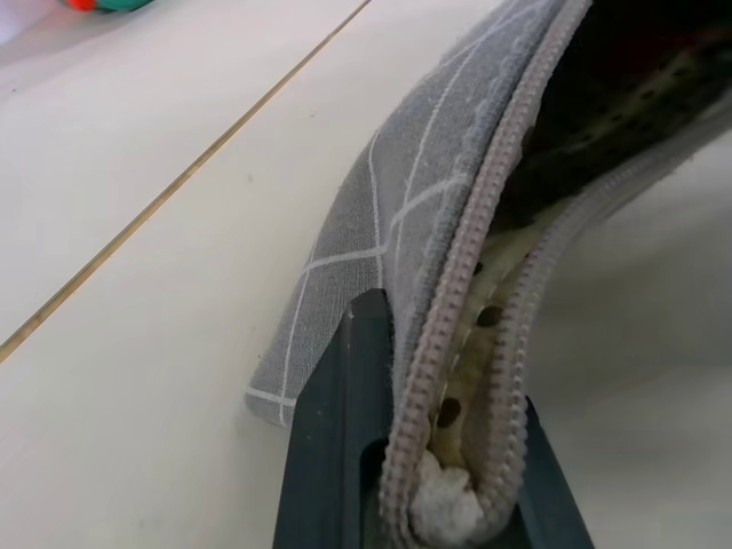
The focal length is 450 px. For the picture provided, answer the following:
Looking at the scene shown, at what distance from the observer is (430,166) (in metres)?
0.07

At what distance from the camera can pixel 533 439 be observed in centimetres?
6.1

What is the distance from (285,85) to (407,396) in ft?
0.74

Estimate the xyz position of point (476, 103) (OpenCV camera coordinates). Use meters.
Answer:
(0.017, -0.027, 0.070)

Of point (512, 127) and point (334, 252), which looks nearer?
point (512, 127)

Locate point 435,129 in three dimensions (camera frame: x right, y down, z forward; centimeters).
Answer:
(1.2, -2.6, 7.9)

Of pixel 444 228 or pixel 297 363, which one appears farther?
pixel 297 363

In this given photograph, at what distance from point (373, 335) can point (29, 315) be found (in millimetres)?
162

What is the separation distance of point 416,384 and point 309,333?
61mm

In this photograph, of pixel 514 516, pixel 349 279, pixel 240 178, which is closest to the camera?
pixel 514 516

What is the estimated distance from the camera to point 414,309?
6.3 cm

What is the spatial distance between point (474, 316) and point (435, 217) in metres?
0.01

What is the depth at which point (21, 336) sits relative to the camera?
163 millimetres

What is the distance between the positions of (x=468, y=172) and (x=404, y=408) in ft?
0.11

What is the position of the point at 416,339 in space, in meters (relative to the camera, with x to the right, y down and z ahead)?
(0.007, 0.009, 0.063)

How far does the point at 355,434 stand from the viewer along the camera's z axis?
0.196 ft

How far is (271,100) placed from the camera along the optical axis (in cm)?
23.8

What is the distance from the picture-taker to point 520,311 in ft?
0.21

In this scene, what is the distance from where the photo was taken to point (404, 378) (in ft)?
0.20

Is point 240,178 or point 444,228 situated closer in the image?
point 444,228

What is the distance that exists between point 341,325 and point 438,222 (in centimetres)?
2.4

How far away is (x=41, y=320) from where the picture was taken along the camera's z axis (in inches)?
6.54

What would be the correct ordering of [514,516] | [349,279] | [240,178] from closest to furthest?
[514,516] < [349,279] < [240,178]
